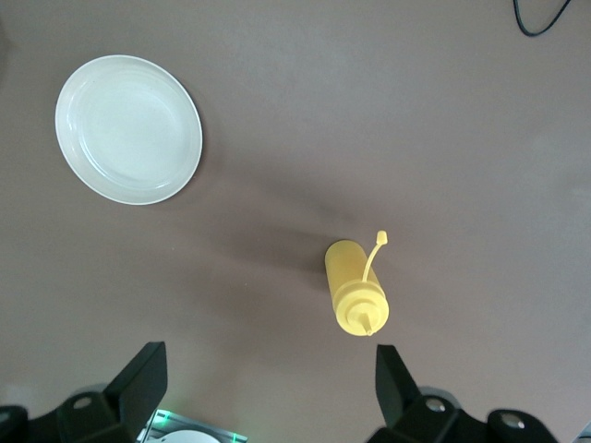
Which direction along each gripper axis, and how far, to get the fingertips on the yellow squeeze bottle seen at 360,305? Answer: Right 8.4cm, then down 6.0cm, then forward 23.2cm.
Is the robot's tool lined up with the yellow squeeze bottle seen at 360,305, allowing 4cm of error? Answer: Nope.
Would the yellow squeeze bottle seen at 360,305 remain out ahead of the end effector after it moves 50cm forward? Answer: Nope.
